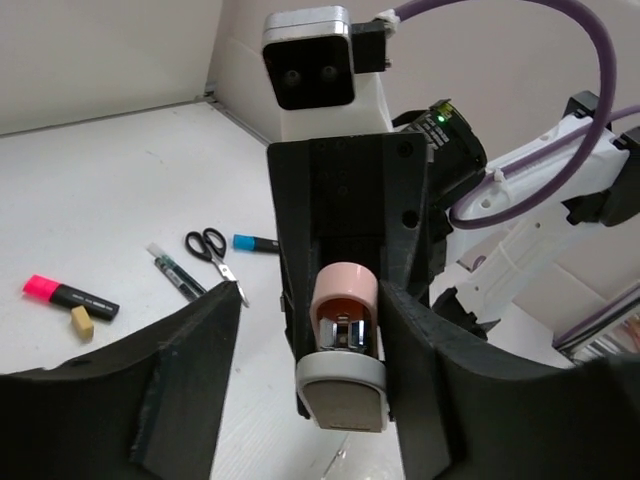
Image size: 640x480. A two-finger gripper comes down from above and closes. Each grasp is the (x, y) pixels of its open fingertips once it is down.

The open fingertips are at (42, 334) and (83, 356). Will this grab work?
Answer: No

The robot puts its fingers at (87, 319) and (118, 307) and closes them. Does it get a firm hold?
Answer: No

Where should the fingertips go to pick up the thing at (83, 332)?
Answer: [[64, 331], [98, 320]]

